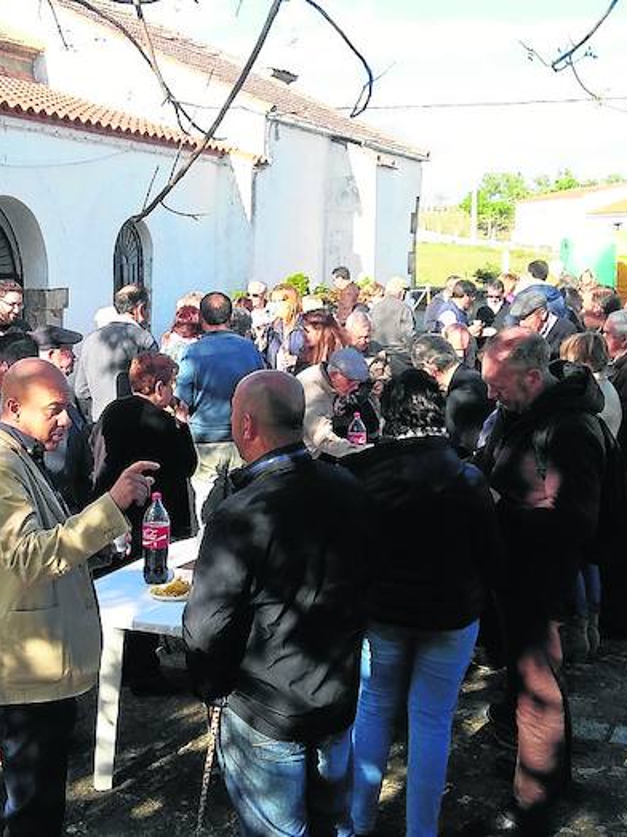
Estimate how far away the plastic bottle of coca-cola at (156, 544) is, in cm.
436.5
